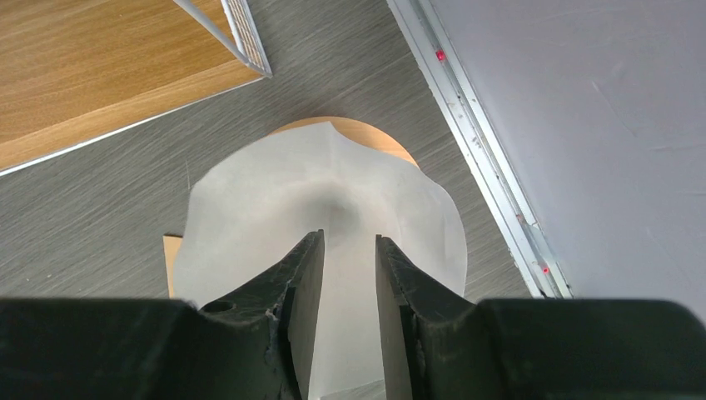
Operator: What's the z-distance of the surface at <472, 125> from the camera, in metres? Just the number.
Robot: 0.383
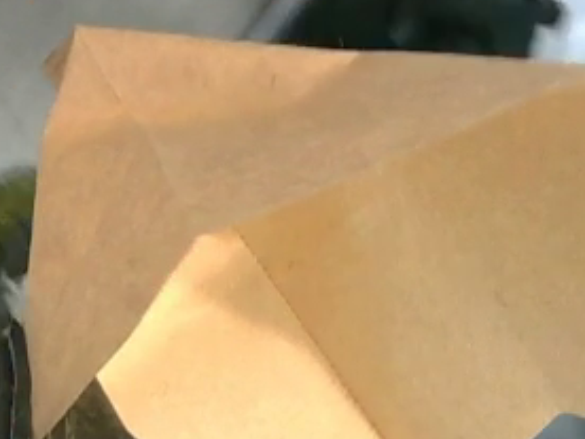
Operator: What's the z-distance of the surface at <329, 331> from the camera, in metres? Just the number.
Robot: 0.172
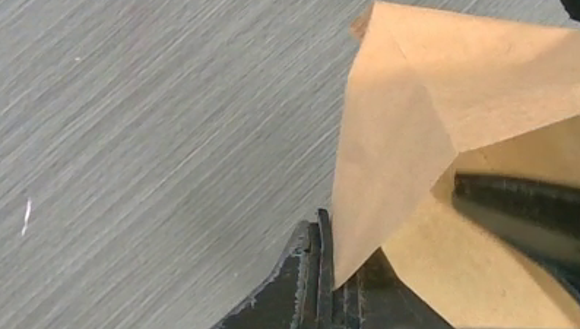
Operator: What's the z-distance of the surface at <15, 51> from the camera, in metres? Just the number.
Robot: 0.457
